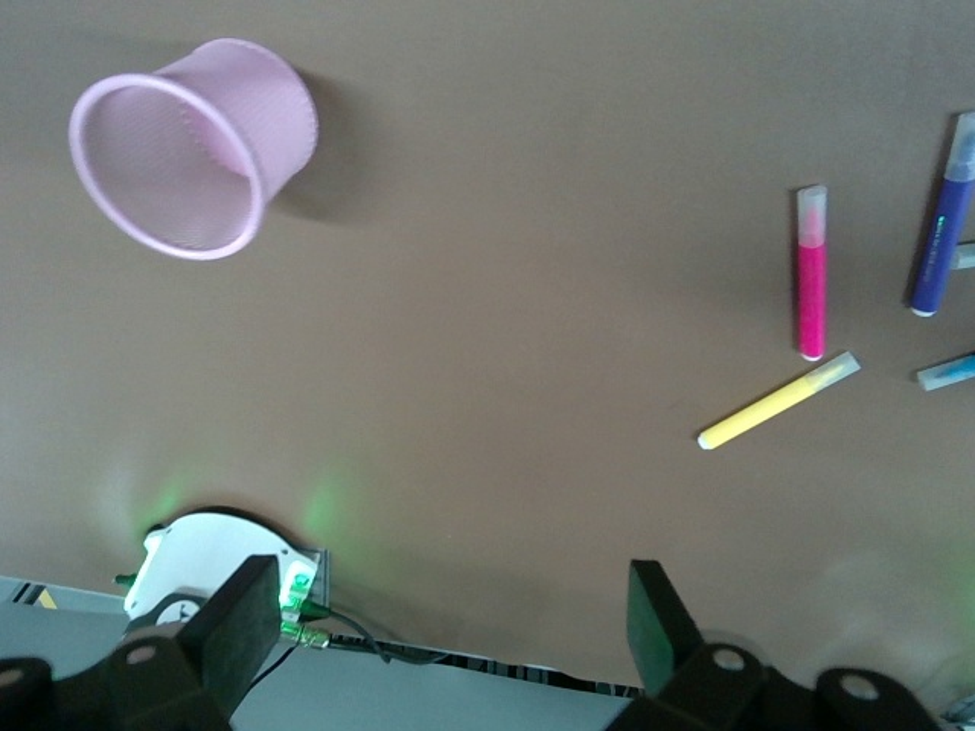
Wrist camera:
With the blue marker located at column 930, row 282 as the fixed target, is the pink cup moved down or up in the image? down
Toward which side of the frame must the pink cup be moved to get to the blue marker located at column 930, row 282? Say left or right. right
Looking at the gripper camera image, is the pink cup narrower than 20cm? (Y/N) Y
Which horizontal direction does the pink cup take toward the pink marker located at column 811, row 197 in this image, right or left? right
